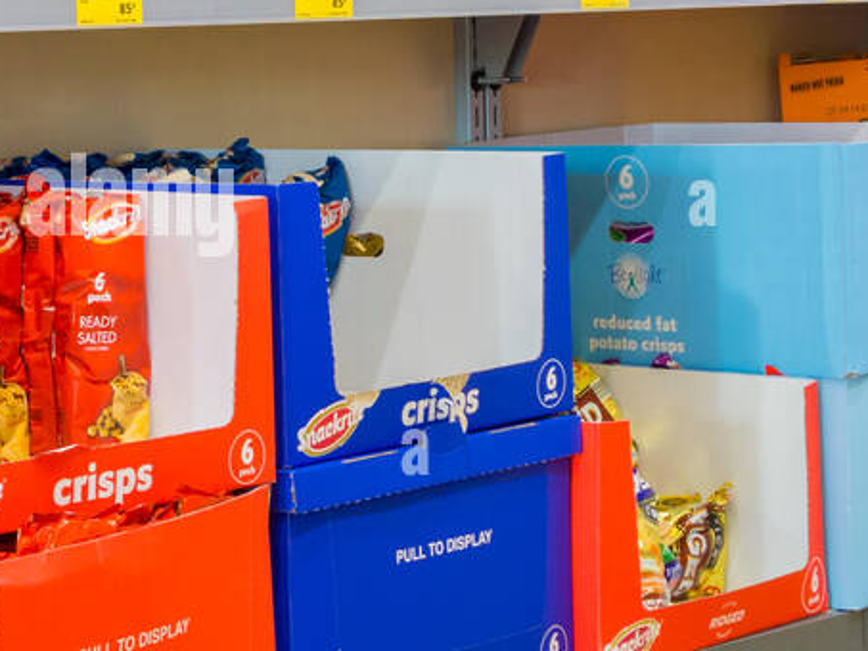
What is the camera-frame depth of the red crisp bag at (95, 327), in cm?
291.4
